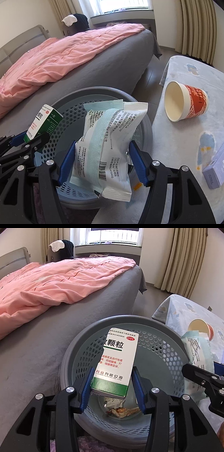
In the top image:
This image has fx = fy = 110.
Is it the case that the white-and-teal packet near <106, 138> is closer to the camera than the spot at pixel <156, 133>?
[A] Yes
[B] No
A
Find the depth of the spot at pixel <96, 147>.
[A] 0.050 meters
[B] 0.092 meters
B
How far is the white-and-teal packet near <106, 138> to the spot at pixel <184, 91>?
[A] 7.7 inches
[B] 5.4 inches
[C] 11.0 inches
B
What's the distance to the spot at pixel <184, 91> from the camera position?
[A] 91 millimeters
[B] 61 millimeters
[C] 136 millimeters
C
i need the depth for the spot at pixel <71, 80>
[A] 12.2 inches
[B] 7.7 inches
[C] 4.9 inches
A
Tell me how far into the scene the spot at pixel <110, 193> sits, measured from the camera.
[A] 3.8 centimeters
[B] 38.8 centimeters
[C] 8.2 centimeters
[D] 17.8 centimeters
C
